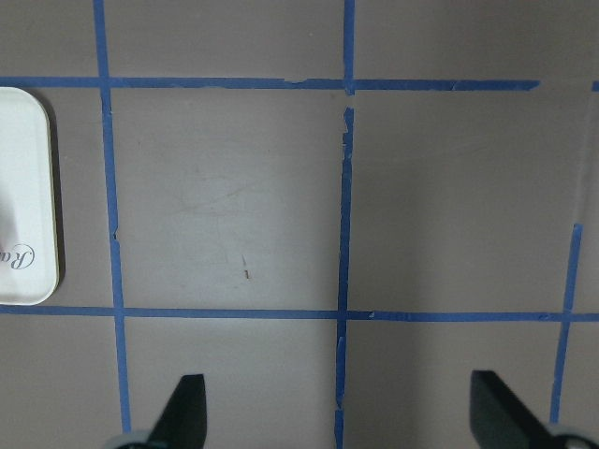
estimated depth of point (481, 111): 42.9 cm
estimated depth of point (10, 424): 50.0 cm
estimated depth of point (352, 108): 42.9 cm
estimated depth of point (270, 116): 43.2 cm
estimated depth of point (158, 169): 44.3 cm
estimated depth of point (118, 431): 50.0 cm
